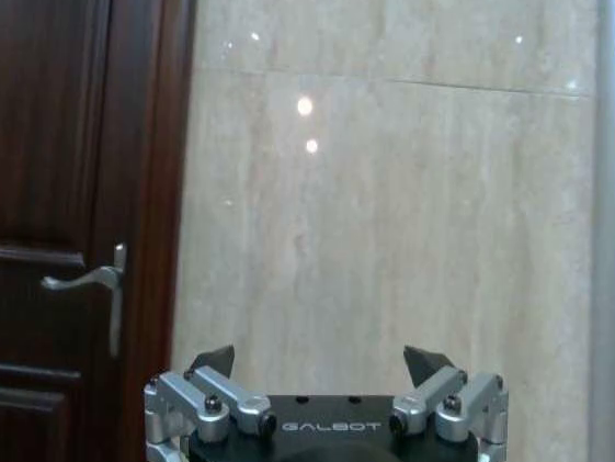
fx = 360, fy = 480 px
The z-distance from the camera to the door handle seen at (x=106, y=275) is 49cm.
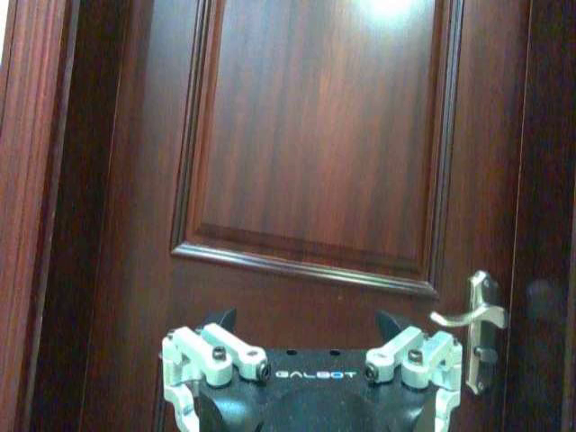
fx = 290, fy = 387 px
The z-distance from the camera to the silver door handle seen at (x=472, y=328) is 44cm.
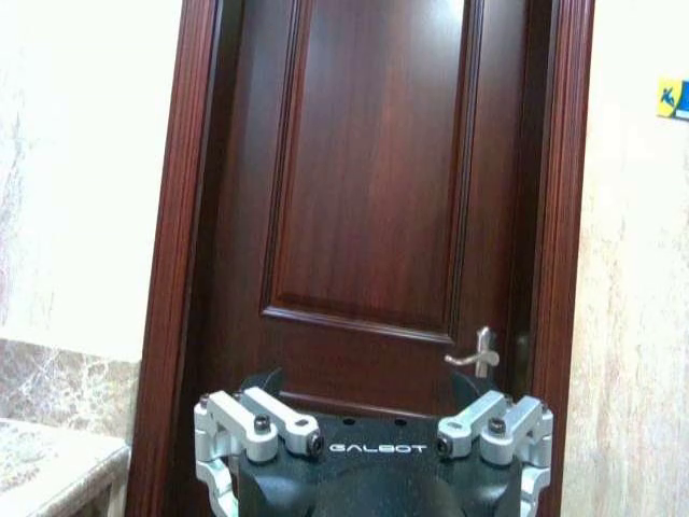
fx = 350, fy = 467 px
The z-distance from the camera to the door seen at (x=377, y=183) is 78cm.
